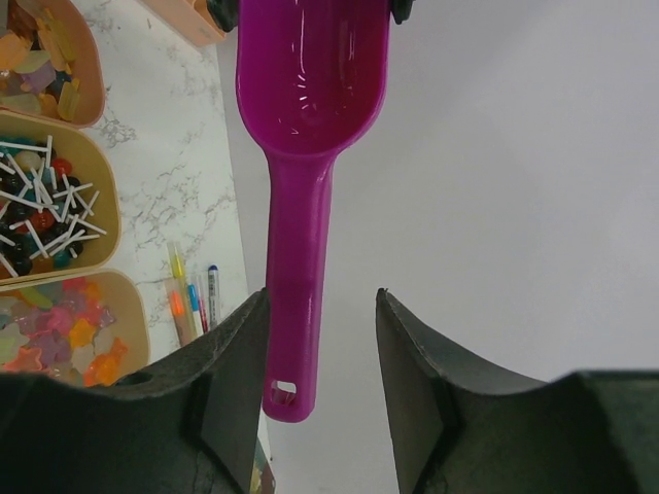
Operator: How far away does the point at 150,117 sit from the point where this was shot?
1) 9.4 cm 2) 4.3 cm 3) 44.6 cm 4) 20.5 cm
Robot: 3) 44.6 cm
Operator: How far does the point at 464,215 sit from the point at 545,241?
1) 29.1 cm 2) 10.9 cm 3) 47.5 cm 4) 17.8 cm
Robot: 2) 10.9 cm
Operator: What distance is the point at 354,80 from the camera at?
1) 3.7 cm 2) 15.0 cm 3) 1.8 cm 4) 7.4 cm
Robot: 2) 15.0 cm
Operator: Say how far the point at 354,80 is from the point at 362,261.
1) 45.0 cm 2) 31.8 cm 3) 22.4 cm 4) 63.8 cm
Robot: 1) 45.0 cm
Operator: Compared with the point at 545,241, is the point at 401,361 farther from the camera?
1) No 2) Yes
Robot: 1) No
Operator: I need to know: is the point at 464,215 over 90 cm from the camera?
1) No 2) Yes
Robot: 1) No
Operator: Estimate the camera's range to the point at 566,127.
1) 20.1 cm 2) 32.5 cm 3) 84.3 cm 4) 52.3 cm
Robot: 4) 52.3 cm
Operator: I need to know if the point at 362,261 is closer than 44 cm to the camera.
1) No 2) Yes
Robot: 1) No
